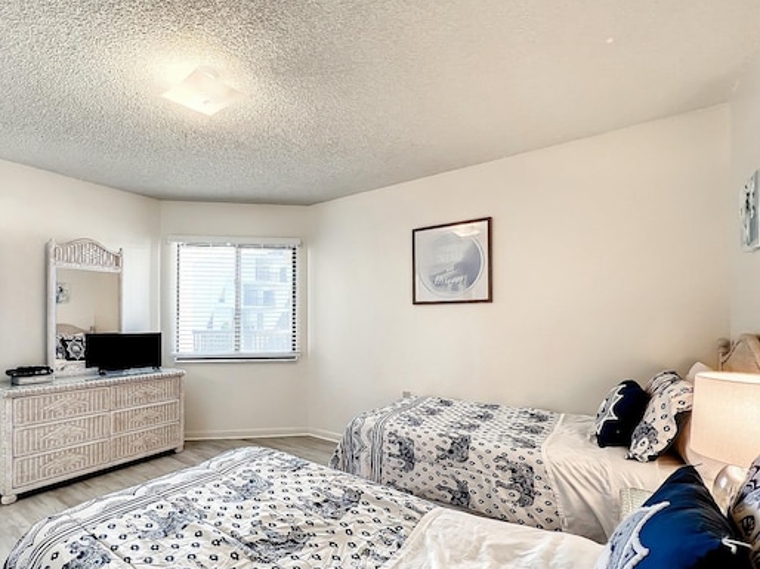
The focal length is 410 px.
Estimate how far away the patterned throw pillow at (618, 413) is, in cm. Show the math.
Endpoints: (634, 380), (603, 448)
Physical size ≈ 38.5 cm
Size in the image = √((634 − 603)² + (448 − 380)²) = 75 px
Distance from the camera = focal length × physical size ÷ size in the image = 410 × 38.5 ÷ 75 = 210.5 cm
